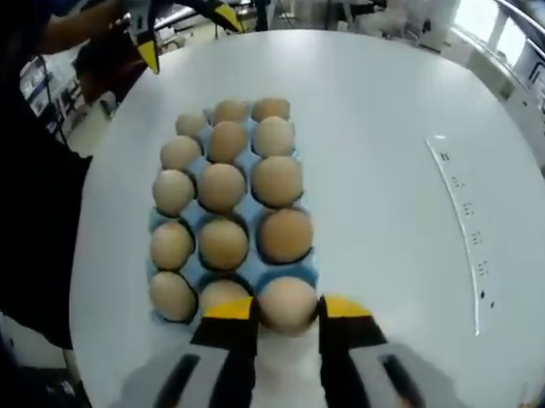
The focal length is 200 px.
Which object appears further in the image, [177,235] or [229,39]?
[229,39]

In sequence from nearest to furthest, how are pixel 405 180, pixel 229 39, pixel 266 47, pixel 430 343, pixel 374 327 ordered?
pixel 374 327, pixel 430 343, pixel 405 180, pixel 266 47, pixel 229 39

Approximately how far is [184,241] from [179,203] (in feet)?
0.11

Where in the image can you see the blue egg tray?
(304, 278)

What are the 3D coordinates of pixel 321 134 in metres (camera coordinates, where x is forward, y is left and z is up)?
(0.230, -0.058, 0.084)

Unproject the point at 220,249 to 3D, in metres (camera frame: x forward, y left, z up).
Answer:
(0.133, 0.035, -0.031)

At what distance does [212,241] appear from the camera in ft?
0.44

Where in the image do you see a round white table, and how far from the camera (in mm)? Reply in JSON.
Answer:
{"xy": [382, 138], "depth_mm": 224}

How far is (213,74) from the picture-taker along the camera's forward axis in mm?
313

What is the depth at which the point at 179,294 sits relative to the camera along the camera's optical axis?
12.7 centimetres

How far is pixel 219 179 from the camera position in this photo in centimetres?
15.1

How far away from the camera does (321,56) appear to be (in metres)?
0.33

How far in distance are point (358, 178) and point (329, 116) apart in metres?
0.10

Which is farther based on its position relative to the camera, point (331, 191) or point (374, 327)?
point (331, 191)

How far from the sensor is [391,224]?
177 millimetres

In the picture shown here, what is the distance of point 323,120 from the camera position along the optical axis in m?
0.24

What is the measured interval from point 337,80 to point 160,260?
34.6cm

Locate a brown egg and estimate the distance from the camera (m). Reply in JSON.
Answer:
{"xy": [286, 303], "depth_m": 0.098}

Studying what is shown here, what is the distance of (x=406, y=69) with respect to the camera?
0.32 meters

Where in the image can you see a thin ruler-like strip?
(464,226)

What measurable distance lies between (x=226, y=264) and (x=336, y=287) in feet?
0.31
